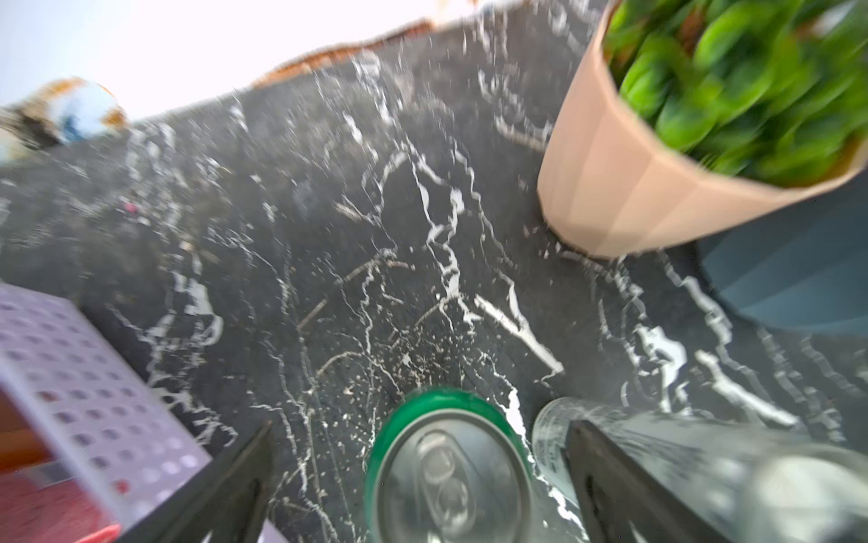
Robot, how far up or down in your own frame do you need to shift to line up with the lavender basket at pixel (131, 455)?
Down: 6.1 centimeters
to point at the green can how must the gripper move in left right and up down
Right: 0.8 centimeters, down: 2.2 centimeters
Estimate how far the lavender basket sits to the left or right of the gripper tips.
Left: 14.7 centimeters
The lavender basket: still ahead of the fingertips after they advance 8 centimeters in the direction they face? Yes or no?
No
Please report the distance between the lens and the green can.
About 10.5 centimeters
